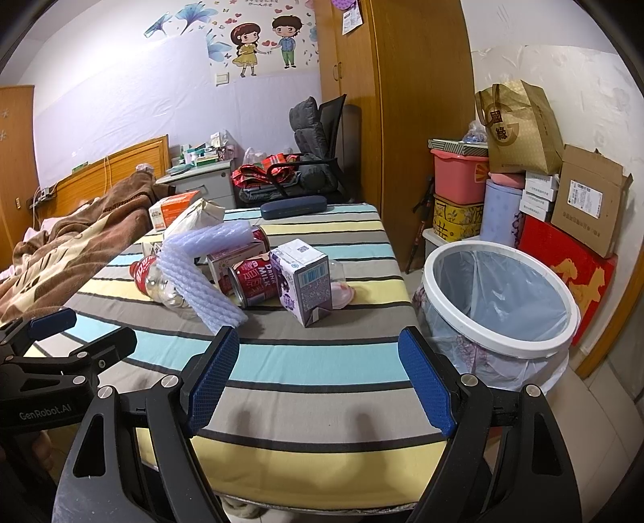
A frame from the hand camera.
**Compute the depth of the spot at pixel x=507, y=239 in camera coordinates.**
I'd say 28 inches.

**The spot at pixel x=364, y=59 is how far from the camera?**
The depth is 28 inches.

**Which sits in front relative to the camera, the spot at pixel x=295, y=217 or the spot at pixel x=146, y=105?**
The spot at pixel x=295, y=217 is closer.

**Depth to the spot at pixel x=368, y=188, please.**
Around 41 inches.

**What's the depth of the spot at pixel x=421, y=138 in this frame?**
I'd estimate 34 inches.

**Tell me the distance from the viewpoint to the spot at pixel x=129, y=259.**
Estimated at 16 inches.

